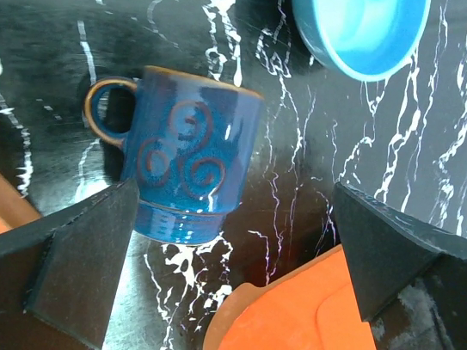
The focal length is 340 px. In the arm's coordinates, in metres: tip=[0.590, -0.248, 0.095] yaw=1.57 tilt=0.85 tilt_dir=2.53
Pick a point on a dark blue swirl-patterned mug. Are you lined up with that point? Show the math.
Dark blue swirl-patterned mug: at (187, 145)
Where the gripper would land, going straight down: (223, 183)
Error right in the image ≈ -0.016 m
Error up in the image ≈ 0.019 m
Image right, in the arm's axes = (cos(yaw), sin(yaw)) = (cos(1.57), sin(1.57)) = (0.001, 1.000)
Image up, in the arm's axes = (-sin(yaw), cos(yaw)) = (-1.000, 0.001)
Move = error right × image right + error up × image up = -0.016 × (0.001, 1.000) + 0.019 × (-1.000, 0.001) = (-0.019, -0.016) m
Target = tip + move = (0.590, -0.248) + (-0.019, -0.016) = (0.571, -0.264) m
Distance to move = √((-0.019)² + (-0.016)²) = 0.025 m
Lined up (within 0.02 m)? 0.025 ≥ 0.02, so no
